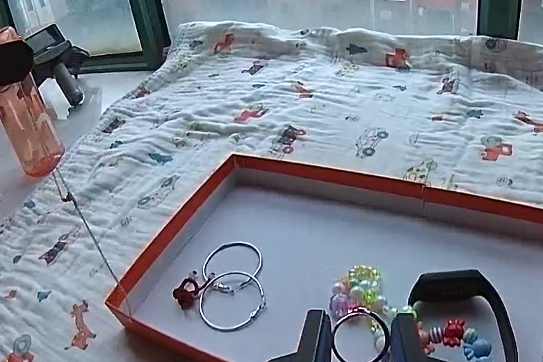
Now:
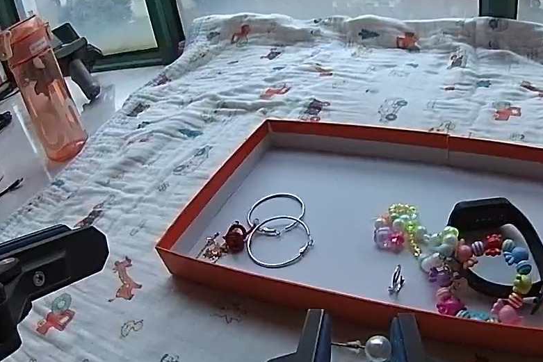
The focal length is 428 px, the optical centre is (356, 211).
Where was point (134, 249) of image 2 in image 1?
[92, 292]
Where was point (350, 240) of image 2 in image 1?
[305, 304]
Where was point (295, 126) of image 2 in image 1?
[261, 163]
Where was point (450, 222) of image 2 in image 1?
[413, 294]
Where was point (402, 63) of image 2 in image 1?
[389, 85]
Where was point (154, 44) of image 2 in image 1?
[139, 47]
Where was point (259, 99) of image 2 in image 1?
[233, 122]
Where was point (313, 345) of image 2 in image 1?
on the gripper
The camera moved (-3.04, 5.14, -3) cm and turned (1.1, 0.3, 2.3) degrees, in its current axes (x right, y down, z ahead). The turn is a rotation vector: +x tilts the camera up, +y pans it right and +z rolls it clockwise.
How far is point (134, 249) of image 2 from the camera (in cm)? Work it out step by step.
In image 1: (92, 292)
Lens distortion: too large to triangulate
Depth by eye ≈ 33.8 cm
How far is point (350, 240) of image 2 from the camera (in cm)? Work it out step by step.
In image 1: (305, 304)
Lens distortion: small
Corrected for the turn = (305, 304) rotated by (-1.1, -0.3, -2.3) degrees = (306, 315)
Disparity in y = 315 - 240 = 75 px
Pixels from centre = 315 - 211 = 104 px
Depth = (focal length * move down - pixels from centre * move ahead) / disparity = (428 * 5.14 - 104 * (-3)) / 75 = (2199.92 - (-312)) / 75 = 2511.92 / 75 = 33.5 cm
